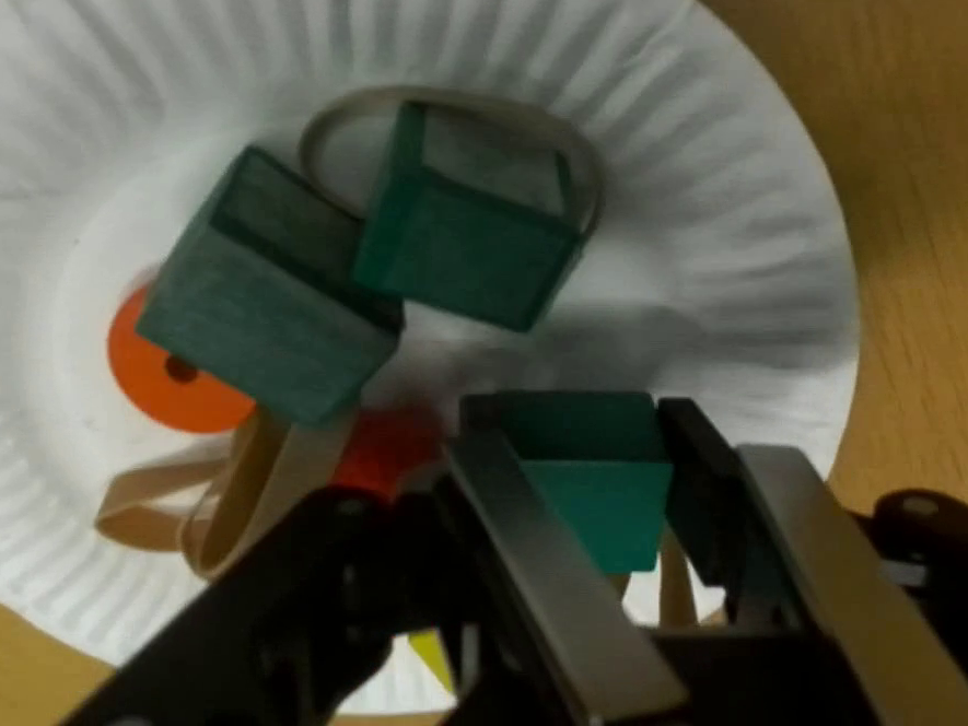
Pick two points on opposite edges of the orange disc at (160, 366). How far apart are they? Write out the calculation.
True span ~ 3.5 cm
Opposite edges: (115, 317), (219, 431)
Span in pixels = sqrt((219 - 115)**2 + (431 - 317)**2) = 154 px
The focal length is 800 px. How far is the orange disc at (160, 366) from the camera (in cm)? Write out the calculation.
Depth = focal length * true span / span in pixels = 800 * 3.5 / 154 = 18.2 cm
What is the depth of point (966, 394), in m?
0.190
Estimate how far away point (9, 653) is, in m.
0.268
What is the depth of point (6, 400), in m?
0.193
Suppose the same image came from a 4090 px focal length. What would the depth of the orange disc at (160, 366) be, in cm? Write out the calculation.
Depth = focal length * true span / span in pixels = 4090 * 3.5 / 154 = 93.0 cm
